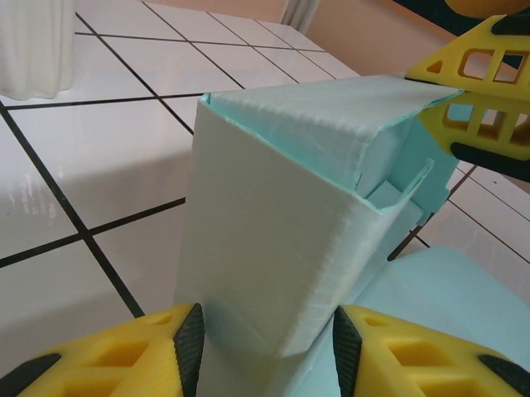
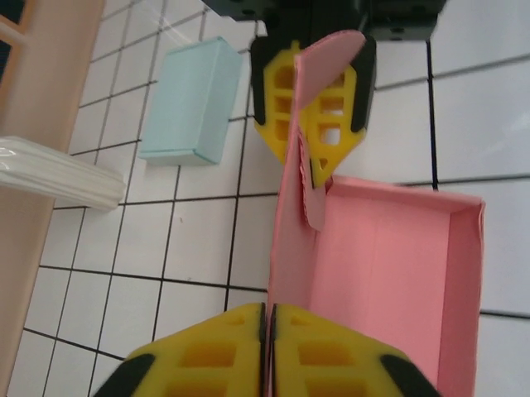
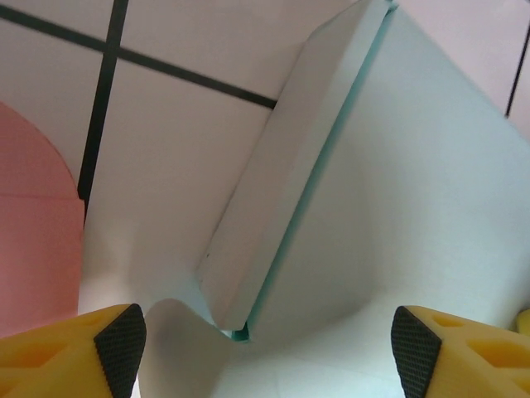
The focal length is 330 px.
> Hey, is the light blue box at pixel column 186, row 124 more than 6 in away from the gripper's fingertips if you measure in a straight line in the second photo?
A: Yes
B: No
A: Yes
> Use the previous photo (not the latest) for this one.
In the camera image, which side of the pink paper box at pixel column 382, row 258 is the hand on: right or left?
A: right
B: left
B: left
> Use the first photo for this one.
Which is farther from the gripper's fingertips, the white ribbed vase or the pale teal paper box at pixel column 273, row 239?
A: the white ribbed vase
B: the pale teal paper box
A: the white ribbed vase
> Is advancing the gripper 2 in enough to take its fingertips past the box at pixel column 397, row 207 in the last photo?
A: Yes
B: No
A: Yes
